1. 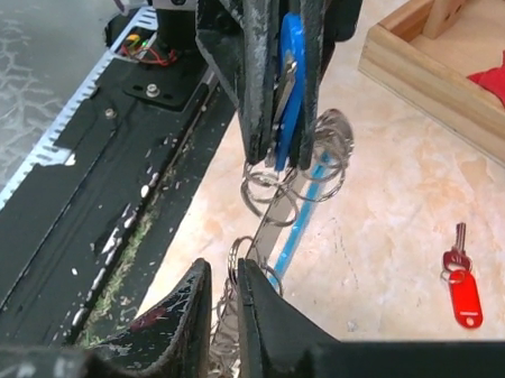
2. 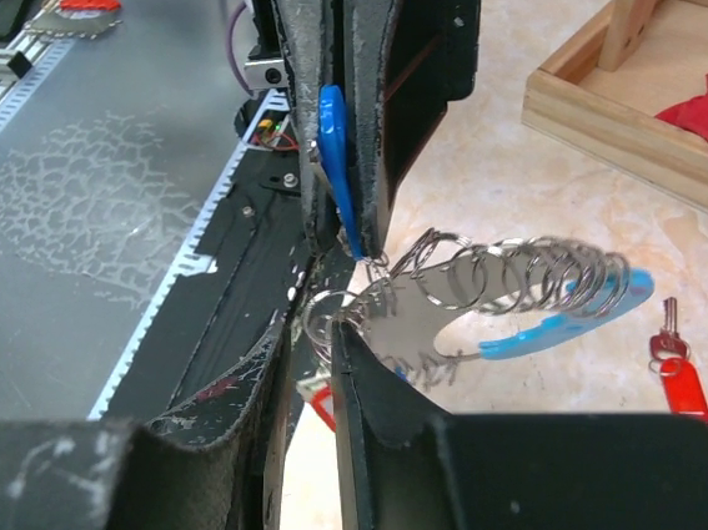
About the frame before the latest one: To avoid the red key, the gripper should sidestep left.
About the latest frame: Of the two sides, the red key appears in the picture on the right.
